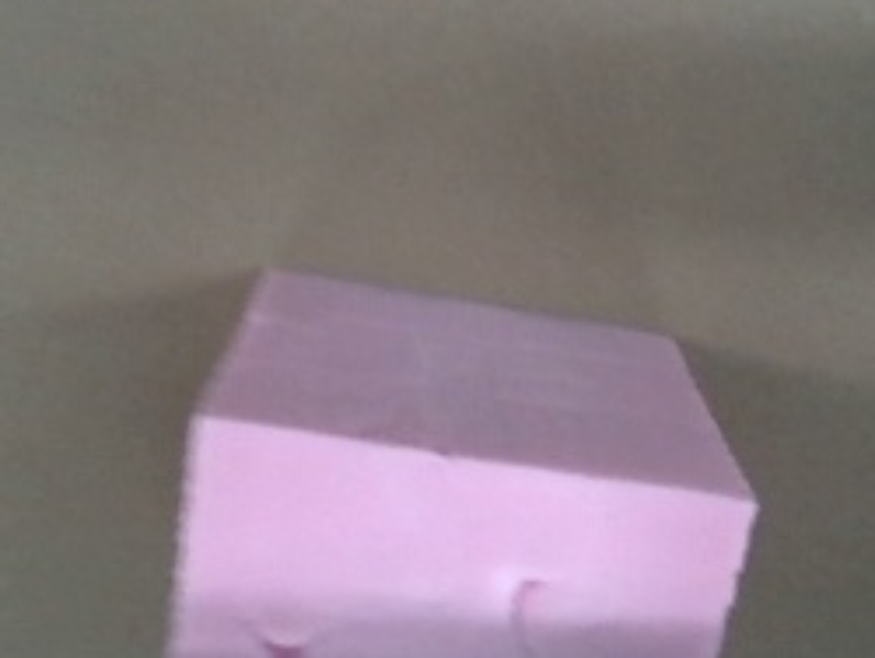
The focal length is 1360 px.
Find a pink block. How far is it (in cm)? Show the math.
Pixel: (446, 614)
Edges: (178, 570), (722, 641)
Size in pixels = √((722 - 178)² + (641 - 570)²) = 549 px
True size ≈ 6.2 cm
Depth = focal length · true size / size in pixels = 1360 · 6.2 / 549 = 15.4 cm
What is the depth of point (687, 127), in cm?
19.9
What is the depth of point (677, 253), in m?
0.204
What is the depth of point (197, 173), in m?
0.200
